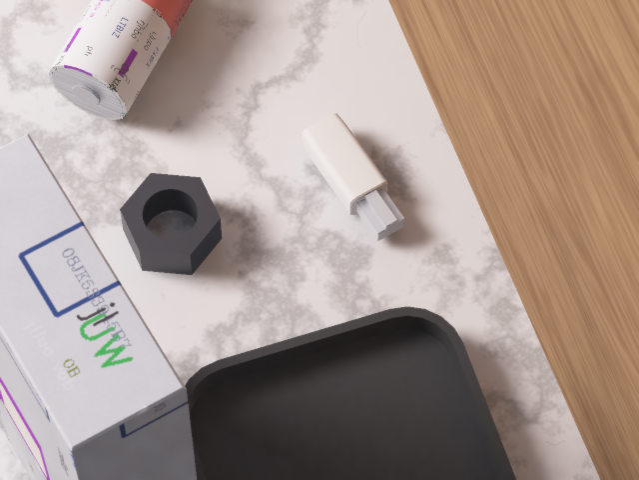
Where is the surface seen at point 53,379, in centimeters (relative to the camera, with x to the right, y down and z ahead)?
(-7.5, 3.9, 65.5)

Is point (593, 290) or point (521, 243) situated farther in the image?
point (521, 243)

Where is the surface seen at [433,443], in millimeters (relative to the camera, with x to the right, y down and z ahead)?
(40, 72, 819)

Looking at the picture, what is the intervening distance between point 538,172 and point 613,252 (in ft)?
0.210

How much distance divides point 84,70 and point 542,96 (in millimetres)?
196

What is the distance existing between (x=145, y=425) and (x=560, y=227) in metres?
0.174

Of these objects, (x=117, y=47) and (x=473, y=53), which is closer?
(x=473, y=53)

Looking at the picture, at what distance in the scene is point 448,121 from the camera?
0.870 meters

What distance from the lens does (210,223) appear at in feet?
2.760

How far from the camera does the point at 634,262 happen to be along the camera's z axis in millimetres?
694

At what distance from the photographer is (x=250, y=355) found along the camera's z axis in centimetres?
82.1

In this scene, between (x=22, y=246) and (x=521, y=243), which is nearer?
(x=22, y=246)

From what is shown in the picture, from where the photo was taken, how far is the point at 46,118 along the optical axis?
0.880 metres

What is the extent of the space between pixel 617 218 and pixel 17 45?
294 mm

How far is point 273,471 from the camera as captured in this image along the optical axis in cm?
81.4

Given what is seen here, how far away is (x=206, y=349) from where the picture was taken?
2.748 feet

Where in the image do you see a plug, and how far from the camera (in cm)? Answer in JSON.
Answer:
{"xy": [351, 175], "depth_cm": 85.4}

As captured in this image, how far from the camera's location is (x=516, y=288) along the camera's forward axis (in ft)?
2.782
